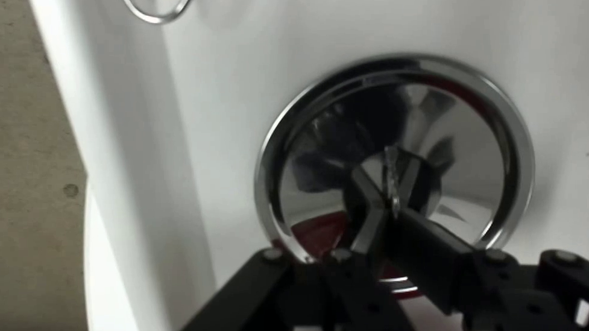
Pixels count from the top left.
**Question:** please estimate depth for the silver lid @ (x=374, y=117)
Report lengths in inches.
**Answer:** roughly 6.3 inches

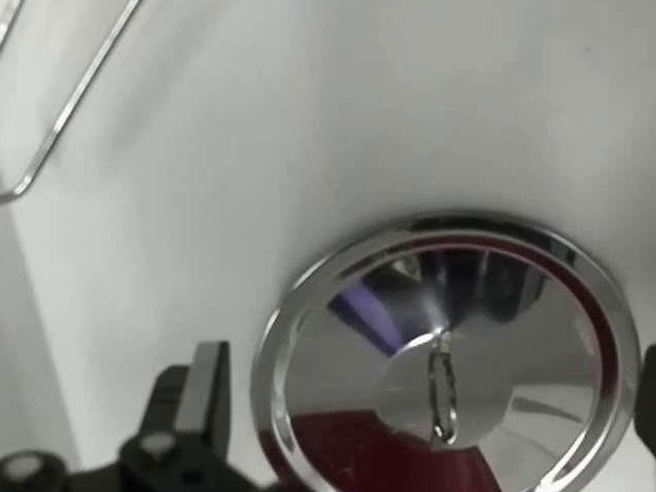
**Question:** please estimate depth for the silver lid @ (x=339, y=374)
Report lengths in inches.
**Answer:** roughly 7.7 inches

